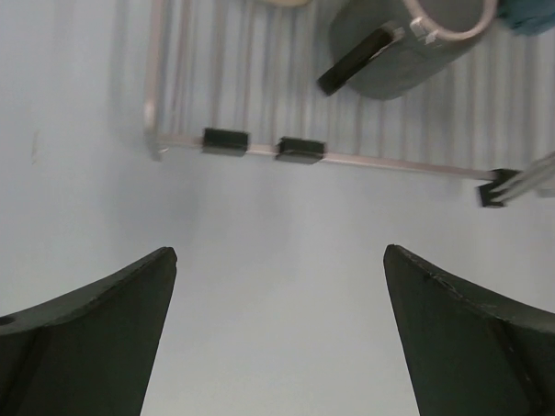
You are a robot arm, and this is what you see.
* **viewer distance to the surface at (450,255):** 36.5 centimeters
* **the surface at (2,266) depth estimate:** 27.0 centimeters
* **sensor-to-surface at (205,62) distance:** 31.2 centimeters
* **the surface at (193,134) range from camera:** 30.8 centimeters
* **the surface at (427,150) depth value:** 36.1 centimeters
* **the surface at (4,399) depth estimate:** 6.3 centimeters
